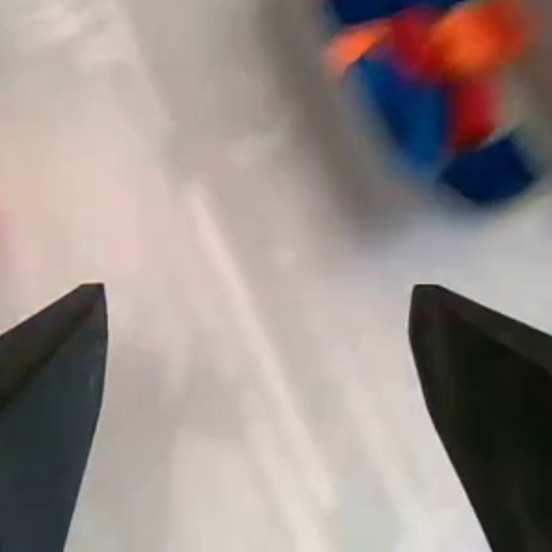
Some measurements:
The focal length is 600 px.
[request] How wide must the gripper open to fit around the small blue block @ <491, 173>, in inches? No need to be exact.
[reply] My estimate is 1 inch.
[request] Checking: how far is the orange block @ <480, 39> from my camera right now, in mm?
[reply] It's about 329 millimetres away.
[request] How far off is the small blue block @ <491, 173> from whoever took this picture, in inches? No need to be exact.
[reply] Approximately 12 inches.
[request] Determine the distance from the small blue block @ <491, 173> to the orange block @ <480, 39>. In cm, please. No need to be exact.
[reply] Roughly 8 centimetres.
